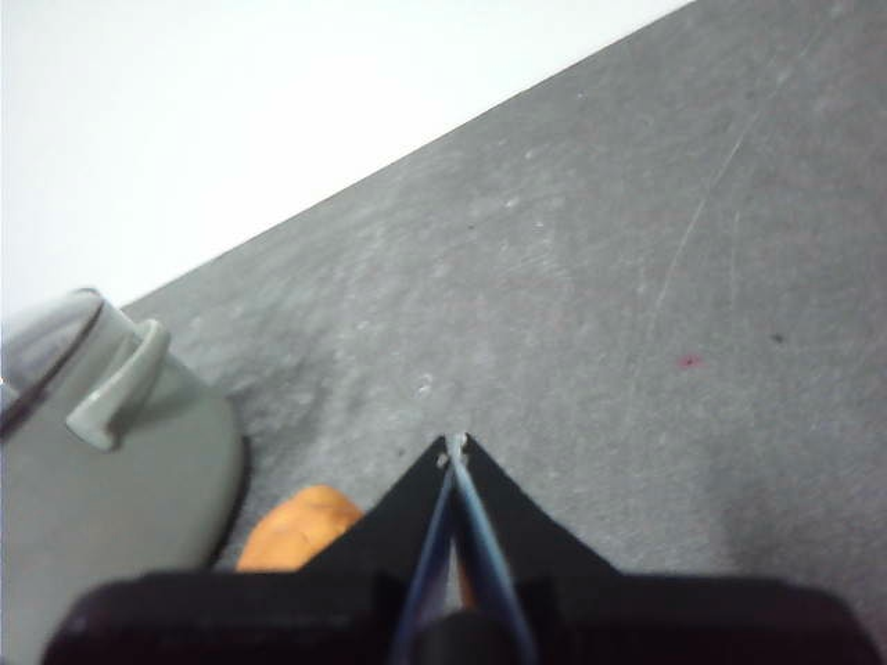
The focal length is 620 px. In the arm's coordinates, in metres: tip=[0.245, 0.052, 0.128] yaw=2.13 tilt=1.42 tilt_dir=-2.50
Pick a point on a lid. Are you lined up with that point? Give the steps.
Lid: at (42, 335)
Spot straight below the gripper: below the picture
Gap right in the picture ≈ -0.304 m
Gap up in the picture ≈ 0.260 m
Picture right, in the arm's axes = (cos(yaw), sin(yaw)) = (cos(2.13), sin(2.13)) = (-0.531, 0.848)
Picture up, in the arm's axes = (-sin(yaw), cos(yaw)) = (-0.848, -0.531)
Move = gap right · picture right + gap up · picture up = -0.304 · (-0.531, 0.848) + 0.260 · (-0.848, -0.531) = (-0.059, -0.396) m
Target = tip + move = (0.245, 0.052) + (-0.059, -0.396) = (0.186, -0.344) m
Length of the move = √((-0.059)² + (-0.396)²) = 0.400 m
Lined up (within 0.02 m)? 0.400 ≥ 0.02, so no
